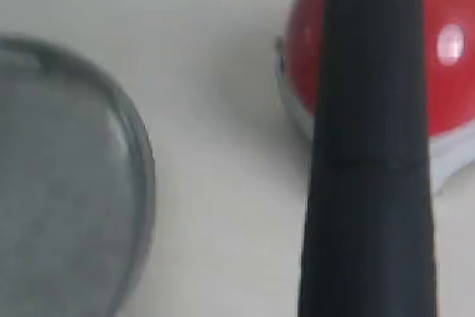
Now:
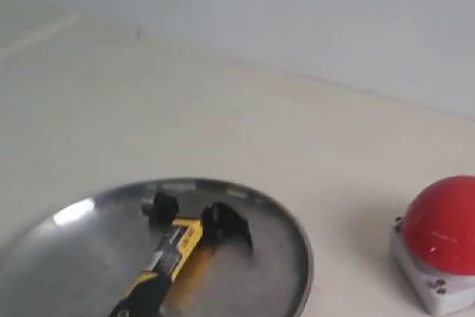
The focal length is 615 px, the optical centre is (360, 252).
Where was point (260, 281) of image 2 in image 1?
[66, 206]
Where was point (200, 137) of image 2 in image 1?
out of view
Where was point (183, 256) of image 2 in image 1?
out of view
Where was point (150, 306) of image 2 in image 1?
out of view
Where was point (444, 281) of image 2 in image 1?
hidden
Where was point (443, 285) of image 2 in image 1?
hidden
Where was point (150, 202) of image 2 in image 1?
out of view
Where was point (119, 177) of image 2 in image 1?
out of view
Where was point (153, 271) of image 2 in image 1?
out of view
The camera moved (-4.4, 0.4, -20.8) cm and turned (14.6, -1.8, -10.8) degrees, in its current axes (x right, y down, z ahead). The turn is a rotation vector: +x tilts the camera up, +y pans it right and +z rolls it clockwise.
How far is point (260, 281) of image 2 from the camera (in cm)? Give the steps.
In image 1: (66, 206)
Lens distortion: small
With the camera's turn undone = (66, 206) rotated by (-14.6, 1.8, 10.8) degrees = (88, 310)
Parallax in x = 88 - 260 = -172 px
Pixels from centre = 88 - 360 = -272 px
Depth = (focal length * move right - pixels from centre * move ahead) / parallax = (615 * (-4.4) - (-272) * (-20.8)) / (-172) = (-2706 - 5657.6) / (-172) = -8363.6 / (-172) = 48.6 cm
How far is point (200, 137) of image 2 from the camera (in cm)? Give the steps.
In image 1: out of view, so can't triangulate
Depth by eye ≈ 65.3 cm
